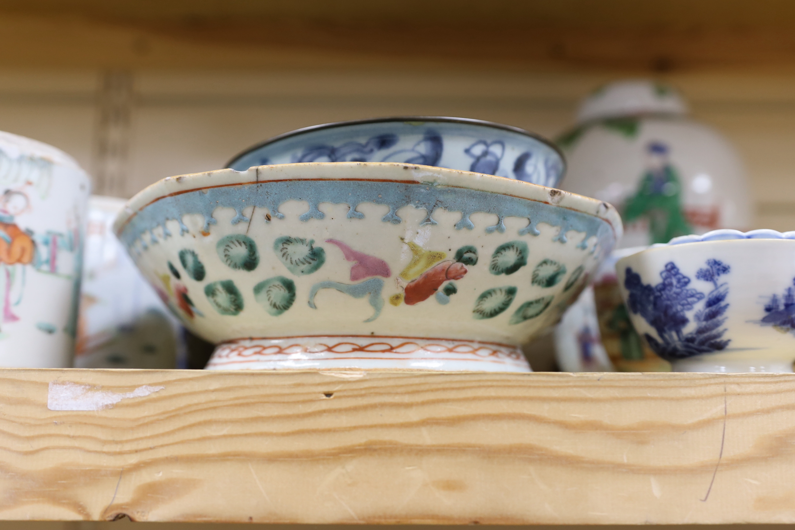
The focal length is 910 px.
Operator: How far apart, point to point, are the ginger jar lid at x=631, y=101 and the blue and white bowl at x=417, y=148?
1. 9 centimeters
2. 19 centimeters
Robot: 2.
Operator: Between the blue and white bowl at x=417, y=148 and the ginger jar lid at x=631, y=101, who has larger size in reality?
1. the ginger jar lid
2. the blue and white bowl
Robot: 2.
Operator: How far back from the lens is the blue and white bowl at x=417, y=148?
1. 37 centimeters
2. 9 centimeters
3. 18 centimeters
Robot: 1.
